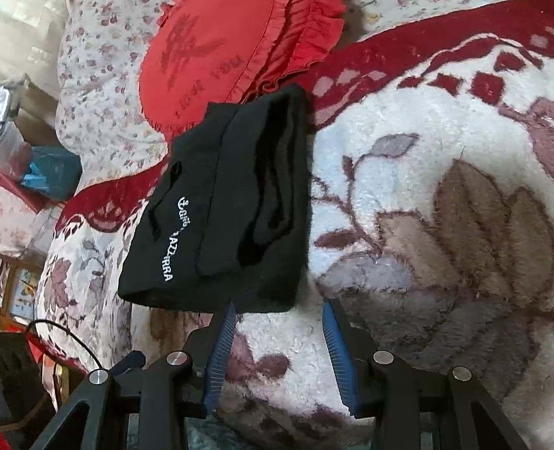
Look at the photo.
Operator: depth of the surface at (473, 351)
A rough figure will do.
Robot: 9 cm.
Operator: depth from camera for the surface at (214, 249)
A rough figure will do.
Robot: 16 cm.
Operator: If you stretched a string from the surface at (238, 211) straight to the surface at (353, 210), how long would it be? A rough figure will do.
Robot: 7 cm.
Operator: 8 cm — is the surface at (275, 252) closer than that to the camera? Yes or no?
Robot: No.
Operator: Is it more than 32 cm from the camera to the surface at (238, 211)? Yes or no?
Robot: No.
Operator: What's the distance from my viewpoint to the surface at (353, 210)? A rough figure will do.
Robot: 15 cm.
